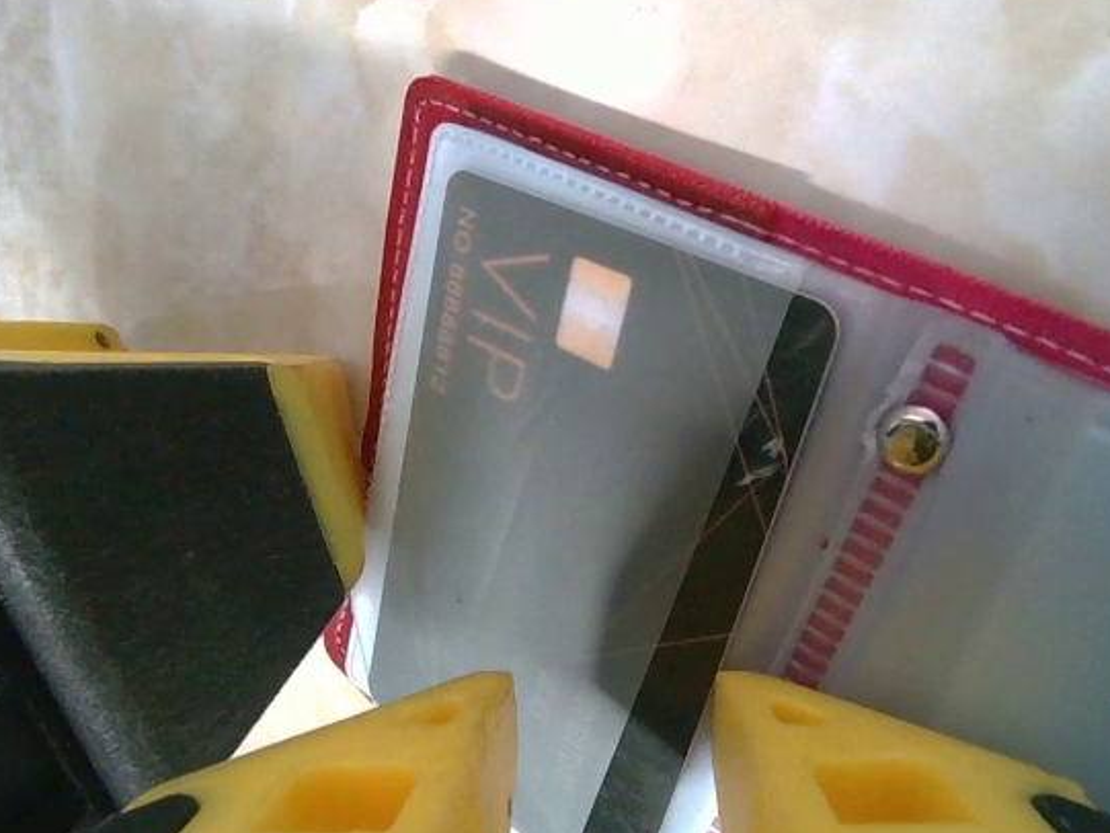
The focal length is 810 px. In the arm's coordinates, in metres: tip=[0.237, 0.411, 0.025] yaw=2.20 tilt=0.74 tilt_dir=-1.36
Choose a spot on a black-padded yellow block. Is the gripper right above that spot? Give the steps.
Black-padded yellow block: pixel (142, 563)
Spot straight below the gripper: (661, 682)
Gap right in the image ≈ -0.041 m
Gap up in the image ≈ 0.018 m
Image right, in the arm's axes = (cos(yaw), sin(yaw)) = (cos(2.20), sin(2.20)) = (-0.589, 0.808)
Image up, in the arm's axes = (-sin(yaw), cos(yaw)) = (-0.808, -0.589)
Move = gap right × image right + gap up × image up = -0.041 × (-0.589, 0.808) + 0.018 × (-0.808, -0.589) = (0.010, -0.044) m
New position = tip + move = (0.237, 0.411) + (0.010, -0.044) = (0.247, 0.367) m
Distance to move = √(0.010² + (-0.044)²) = 0.045 m
Lined up (within 0.02 m)? 0.045 ≥ 0.02, so no
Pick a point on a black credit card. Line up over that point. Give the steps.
Black credit card: pixel (550, 440)
Spot straight below the gripper: (661, 682)
Gap right in the image ≈ -0.017 m
Gap up in the image ≈ 0.028 m
Image right, in the arm's axes = (cos(yaw), sin(yaw)) = (cos(2.20), sin(2.20)) = (-0.589, 0.808)
Image up, in the arm's axes = (-sin(yaw), cos(yaw)) = (-0.808, -0.589)
Move = gap right × image right + gap up × image up = -0.017 × (-0.589, 0.808) + 0.028 × (-0.808, -0.589) = (-0.013, -0.030) m
New position = tip + move = (0.237, 0.411) + (-0.013, -0.030) = (0.224, 0.381) m
Distance to move = √((-0.013)² + (-0.030)²) = 0.033 m
Already lined up (within 0.02 m)? 0.033 ≥ 0.02, so no
